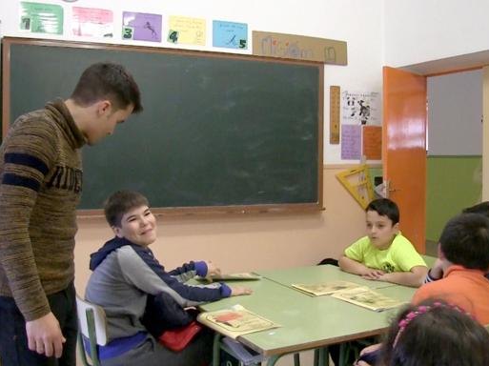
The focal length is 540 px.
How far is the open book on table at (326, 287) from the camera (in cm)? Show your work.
Edge pixels: (296, 289), (359, 285)
Actual size ~ 29.8 cm
Size in pixels = sqrt((359 - 296)**2 + (289 - 285)**2) = 63 px
Distance from the camera = focal length * actual size / size in pixels = 540 * 29.8 / 63 = 255.4 cm
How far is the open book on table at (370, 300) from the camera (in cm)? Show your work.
Edge pixels: (331, 295), (401, 303)
Actual size ~ 30.4 cm
Size in pixels = sqrt((401 - 331)**2 + (303 - 295)**2) = 70 px
Distance from the camera = focal length * actual size / size in pixels = 540 * 30.4 / 70 = 234.5 cm
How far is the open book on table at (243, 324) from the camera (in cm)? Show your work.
Edge pixels: (197, 317), (278, 326)
Actual size ~ 29.8 cm
Size in pixels = sqrt((278 - 197)**2 + (326 - 317)**2) = 81 px
Distance from the camera = focal length * actual size / size in pixels = 540 * 29.8 / 81 = 198.7 cm
